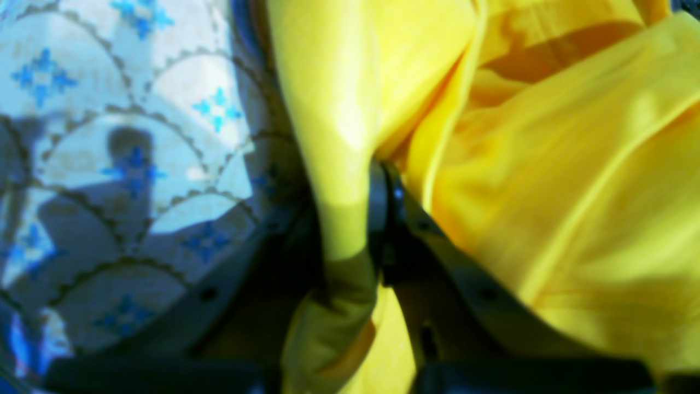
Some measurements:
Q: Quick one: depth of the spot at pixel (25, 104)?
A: Around 2.6 inches
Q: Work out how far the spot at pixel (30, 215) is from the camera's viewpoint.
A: Around 2.7 inches
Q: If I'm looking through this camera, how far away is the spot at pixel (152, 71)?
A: Around 3.1 inches
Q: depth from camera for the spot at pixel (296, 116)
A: Around 3.4 inches
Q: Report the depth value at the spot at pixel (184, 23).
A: Around 3.2 inches
